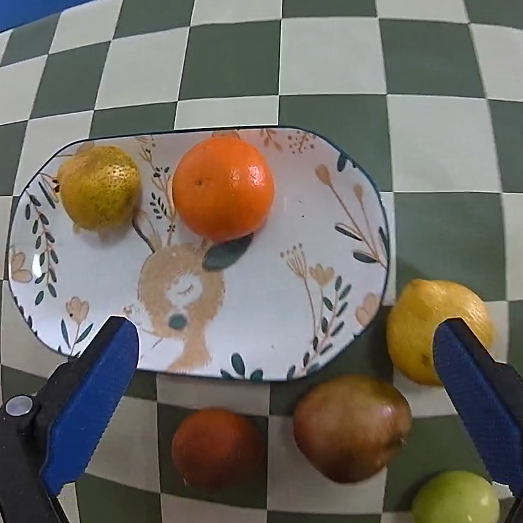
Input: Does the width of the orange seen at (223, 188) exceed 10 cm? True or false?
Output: False.
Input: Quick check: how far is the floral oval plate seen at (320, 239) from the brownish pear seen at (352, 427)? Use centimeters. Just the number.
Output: 11.8
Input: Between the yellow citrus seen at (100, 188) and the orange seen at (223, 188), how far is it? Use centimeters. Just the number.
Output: 7.9
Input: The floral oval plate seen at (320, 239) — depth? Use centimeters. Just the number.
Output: 25.3
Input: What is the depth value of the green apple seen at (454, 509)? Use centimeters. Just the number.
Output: 17.0
